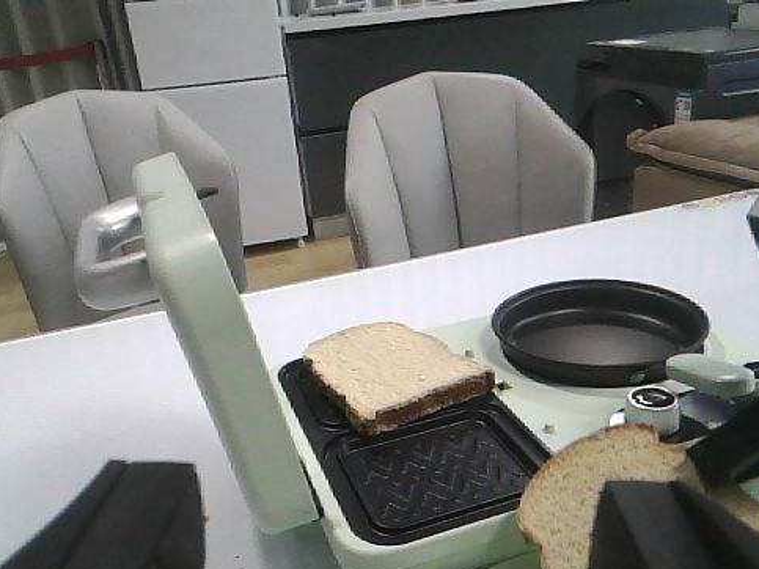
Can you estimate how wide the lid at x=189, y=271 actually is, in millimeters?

30mm

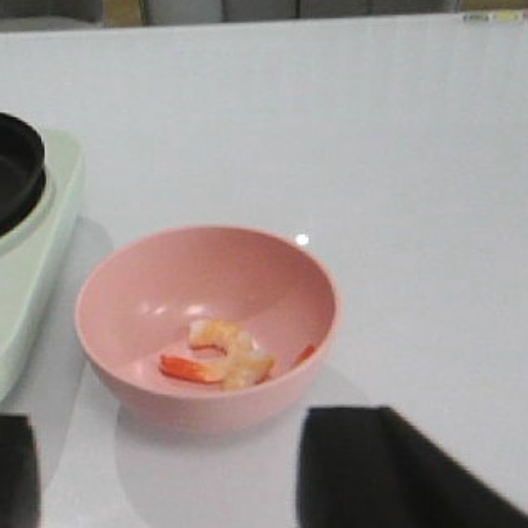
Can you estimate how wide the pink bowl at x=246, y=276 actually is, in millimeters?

125mm

